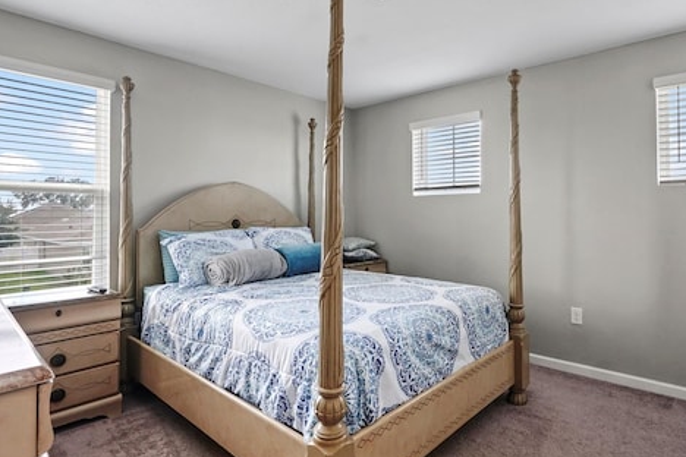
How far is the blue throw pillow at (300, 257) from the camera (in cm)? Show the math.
Opposite edges: (274, 249), (321, 249)
Actual size ≈ 35.8 cm
Size in pixels = 321 − 274 = 47 px
Focal length ≈ 420 px
Depth = focal length × actual size / size in pixels = 420 × 35.8 / 47 = 319.9 cm
